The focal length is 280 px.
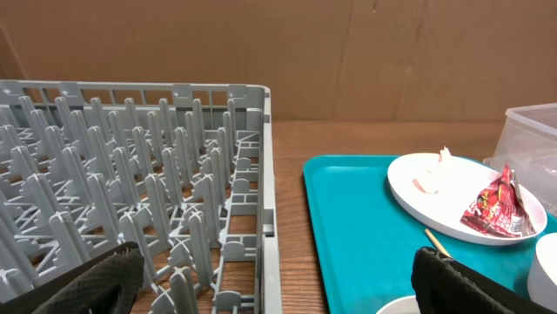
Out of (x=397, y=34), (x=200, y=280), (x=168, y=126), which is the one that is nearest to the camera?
(x=200, y=280)

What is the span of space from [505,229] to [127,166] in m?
0.444

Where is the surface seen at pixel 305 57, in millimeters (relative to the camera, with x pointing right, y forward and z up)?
(50, 553, 197)

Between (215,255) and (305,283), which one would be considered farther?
(215,255)

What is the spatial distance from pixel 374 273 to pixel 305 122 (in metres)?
0.381

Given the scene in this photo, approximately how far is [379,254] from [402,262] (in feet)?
0.077

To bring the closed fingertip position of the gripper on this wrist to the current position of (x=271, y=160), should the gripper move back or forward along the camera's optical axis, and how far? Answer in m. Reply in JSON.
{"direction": "forward", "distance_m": 0.174}

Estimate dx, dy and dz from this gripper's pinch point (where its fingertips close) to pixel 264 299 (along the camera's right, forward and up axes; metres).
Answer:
(-0.007, 0.059, -0.044)

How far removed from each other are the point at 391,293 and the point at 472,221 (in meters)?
0.157

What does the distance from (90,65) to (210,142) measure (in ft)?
0.959

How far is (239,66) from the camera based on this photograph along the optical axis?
555 millimetres

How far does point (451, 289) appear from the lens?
2.97 inches

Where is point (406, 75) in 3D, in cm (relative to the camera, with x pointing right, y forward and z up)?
(26.5, 58.8, 17.2)

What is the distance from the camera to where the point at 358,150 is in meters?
0.513

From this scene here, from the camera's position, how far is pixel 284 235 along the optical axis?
32.8 centimetres

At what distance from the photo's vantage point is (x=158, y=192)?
26.7 centimetres

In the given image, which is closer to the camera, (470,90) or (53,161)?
(53,161)

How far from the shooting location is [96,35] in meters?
0.513

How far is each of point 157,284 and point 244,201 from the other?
12.9cm

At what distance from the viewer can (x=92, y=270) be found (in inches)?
2.81

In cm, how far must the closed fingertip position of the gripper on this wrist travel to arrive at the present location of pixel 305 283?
20.1

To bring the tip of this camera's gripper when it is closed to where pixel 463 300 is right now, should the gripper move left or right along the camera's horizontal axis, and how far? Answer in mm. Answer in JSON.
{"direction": "right", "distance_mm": 48}

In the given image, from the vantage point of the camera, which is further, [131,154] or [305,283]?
[131,154]

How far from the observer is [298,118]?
0.621 m

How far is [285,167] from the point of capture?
1.501 feet

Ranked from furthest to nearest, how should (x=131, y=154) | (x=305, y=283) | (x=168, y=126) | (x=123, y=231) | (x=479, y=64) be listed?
1. (x=479, y=64)
2. (x=168, y=126)
3. (x=131, y=154)
4. (x=305, y=283)
5. (x=123, y=231)

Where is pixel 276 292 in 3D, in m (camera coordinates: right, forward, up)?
(-0.002, 0.154, -0.073)
